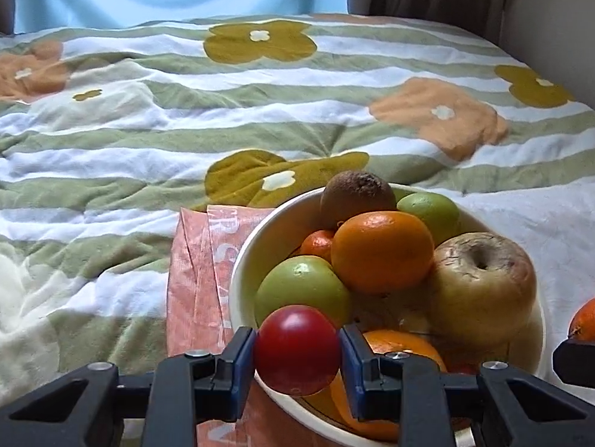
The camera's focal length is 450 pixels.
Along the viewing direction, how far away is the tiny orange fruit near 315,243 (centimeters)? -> Approximately 28.5 centimeters.
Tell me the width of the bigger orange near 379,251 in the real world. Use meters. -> Approximately 0.059 meters.
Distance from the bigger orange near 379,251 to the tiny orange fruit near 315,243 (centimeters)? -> Approximately 6.0 centimeters.
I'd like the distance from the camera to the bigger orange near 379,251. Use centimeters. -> Approximately 23.5 centimeters.
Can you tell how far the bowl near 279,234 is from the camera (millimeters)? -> Approximately 298 millimeters.
